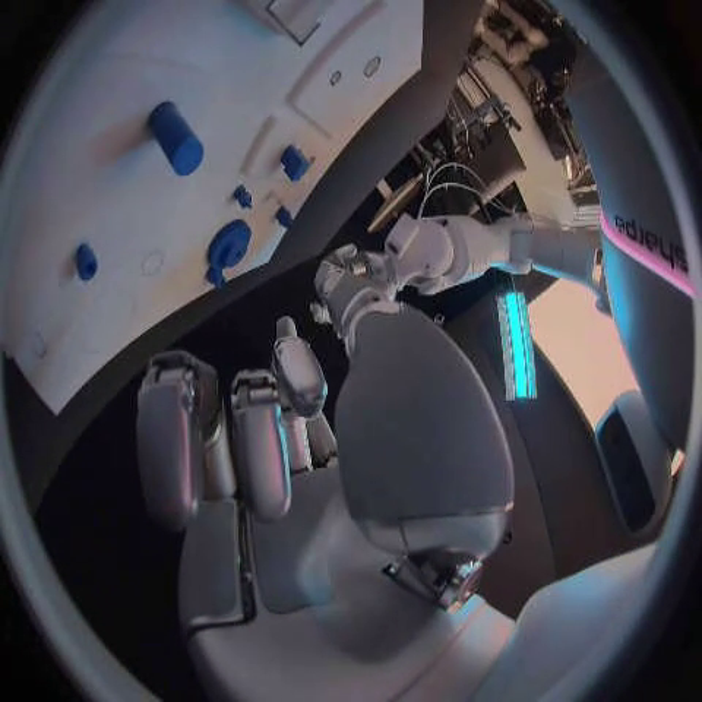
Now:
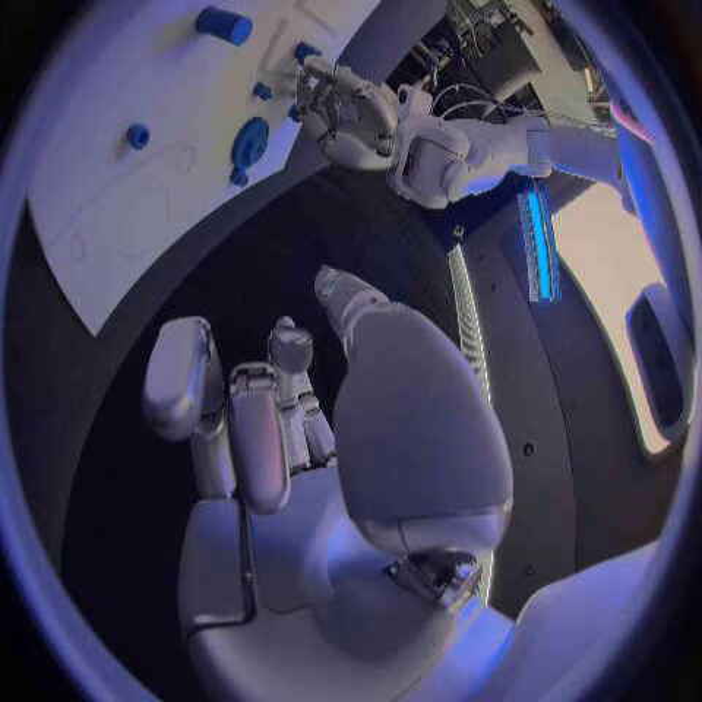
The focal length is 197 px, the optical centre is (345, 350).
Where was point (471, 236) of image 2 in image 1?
[451, 323]
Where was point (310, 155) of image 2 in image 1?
[297, 250]
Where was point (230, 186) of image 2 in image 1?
[205, 284]
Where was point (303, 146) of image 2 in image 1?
[289, 243]
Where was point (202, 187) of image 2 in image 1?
[173, 287]
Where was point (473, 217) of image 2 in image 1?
[453, 306]
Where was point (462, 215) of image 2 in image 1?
[444, 305]
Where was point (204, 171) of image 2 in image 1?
[174, 272]
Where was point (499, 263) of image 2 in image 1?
[477, 352]
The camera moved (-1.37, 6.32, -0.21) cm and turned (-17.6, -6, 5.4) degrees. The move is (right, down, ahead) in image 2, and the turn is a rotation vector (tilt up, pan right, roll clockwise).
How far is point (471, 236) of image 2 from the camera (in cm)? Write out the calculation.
In image 1: (451, 323)
Lens distortion: too large to triangulate
Depth: about 238.1 cm
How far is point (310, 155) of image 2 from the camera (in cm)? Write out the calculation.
In image 1: (297, 250)
Lens distortion: too large to triangulate
Depth: about 42.5 cm
